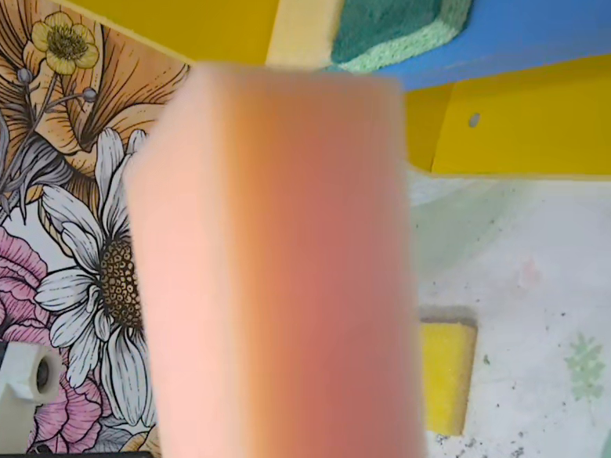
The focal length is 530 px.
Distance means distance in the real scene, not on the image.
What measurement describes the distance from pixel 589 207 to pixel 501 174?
0.066 meters

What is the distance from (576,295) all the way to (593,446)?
0.260 feet

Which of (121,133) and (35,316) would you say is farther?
(121,133)

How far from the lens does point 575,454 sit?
273 mm

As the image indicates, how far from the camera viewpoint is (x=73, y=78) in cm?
61.6

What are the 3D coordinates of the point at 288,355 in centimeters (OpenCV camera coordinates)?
(-0.2, 1.6, 6.6)

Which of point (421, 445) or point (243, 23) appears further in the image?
point (243, 23)

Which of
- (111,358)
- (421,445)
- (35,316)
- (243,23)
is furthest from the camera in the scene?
(111,358)

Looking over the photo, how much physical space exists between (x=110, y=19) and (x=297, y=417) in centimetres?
28.1

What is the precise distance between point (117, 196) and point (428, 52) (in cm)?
48.5

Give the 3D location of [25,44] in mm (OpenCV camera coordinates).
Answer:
(-295, -176, 592)

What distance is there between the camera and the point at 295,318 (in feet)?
0.220

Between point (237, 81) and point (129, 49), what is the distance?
63.4 centimetres

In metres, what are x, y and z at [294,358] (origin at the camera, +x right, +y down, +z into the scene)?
(-0.001, 0.016, 0.067)

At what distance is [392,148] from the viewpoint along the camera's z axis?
0.076 meters

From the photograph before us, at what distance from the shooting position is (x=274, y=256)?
0.220 ft

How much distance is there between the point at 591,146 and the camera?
0.307m

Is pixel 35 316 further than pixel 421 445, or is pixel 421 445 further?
pixel 35 316

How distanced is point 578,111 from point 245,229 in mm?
312

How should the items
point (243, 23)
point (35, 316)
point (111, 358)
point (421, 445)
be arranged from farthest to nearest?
1. point (111, 358)
2. point (35, 316)
3. point (243, 23)
4. point (421, 445)

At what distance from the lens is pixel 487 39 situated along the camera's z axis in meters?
0.216

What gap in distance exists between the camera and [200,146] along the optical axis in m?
0.068

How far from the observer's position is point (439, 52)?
0.238 meters
